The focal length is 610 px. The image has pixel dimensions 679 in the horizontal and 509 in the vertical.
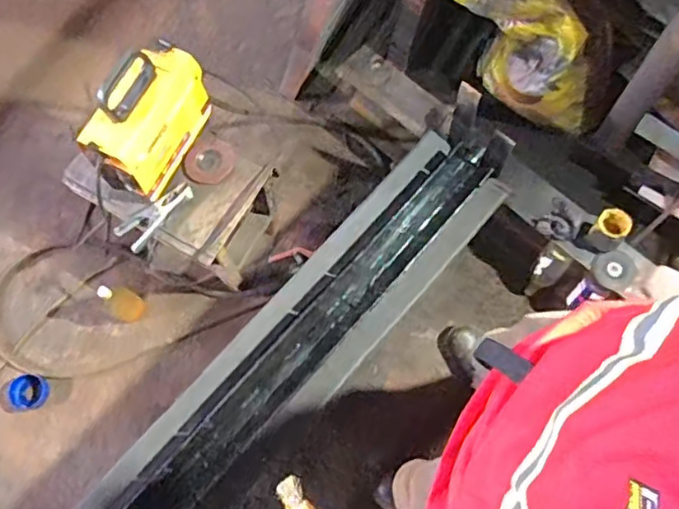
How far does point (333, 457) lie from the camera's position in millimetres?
1405

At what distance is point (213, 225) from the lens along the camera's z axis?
4.131 feet

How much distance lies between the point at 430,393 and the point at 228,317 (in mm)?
519

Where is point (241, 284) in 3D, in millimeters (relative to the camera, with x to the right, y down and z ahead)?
(-230, 70, 1431)

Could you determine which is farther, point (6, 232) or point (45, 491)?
point (6, 232)

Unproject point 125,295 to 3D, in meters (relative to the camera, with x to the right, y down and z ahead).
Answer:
(-0.517, 0.099, 1.479)

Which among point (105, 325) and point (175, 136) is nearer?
point (175, 136)

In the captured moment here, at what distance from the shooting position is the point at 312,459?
1395 mm

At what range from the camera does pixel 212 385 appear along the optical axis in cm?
119.4

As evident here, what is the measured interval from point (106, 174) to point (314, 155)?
1.853 feet

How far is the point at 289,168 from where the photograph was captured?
1609mm

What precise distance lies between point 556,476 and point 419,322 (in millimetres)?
1127

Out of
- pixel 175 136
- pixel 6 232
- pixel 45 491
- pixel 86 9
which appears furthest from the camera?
pixel 86 9

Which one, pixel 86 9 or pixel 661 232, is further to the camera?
pixel 86 9

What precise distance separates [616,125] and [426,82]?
50.6 cm

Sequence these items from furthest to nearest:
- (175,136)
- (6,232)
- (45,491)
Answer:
(6,232)
(45,491)
(175,136)

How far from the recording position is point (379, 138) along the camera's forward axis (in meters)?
1.630

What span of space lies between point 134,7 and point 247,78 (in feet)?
1.554

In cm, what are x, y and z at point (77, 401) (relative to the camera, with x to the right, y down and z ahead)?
(-61.9, 34.7, 144.4)

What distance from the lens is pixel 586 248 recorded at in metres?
1.281

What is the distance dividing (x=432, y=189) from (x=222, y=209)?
0.438 m

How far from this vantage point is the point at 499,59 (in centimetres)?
148.5

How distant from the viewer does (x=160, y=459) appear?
3.653 ft
